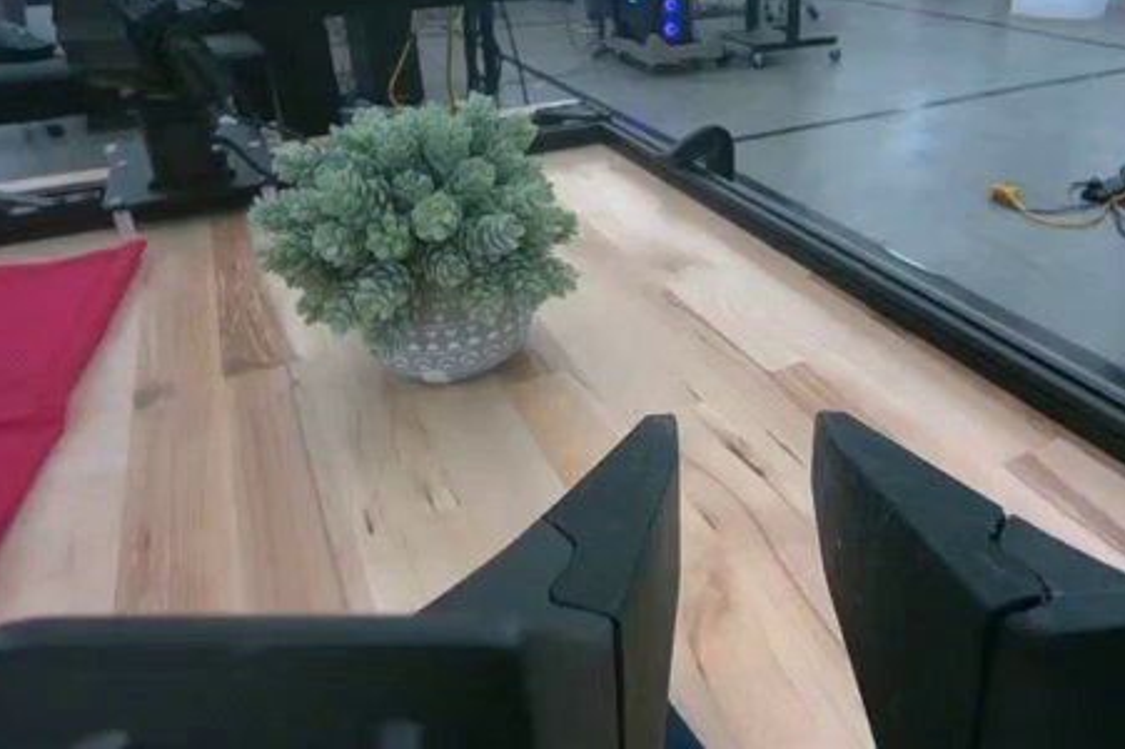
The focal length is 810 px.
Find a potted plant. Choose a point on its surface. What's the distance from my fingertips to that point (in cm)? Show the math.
Where the fingertips would meet: at (746, 440), depth: about 10.9 cm
Potted plant: at (412, 223), depth: about 35.4 cm
Ahead = object depth - fingertip depth = 35.4 - 10.9 = 24.5 cm
Right of the fingertips: about -12.2 cm
Down from the fingertips: about -5.3 cm
Distance = sqrt(ahead^2 + right^2 + down^2) = sqrt(24.5^2 + (-12.2)^2 + (-5.3)^2) = 27.9 cm
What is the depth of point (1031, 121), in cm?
328.5
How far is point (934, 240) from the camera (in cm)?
231.2
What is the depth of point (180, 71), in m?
0.606
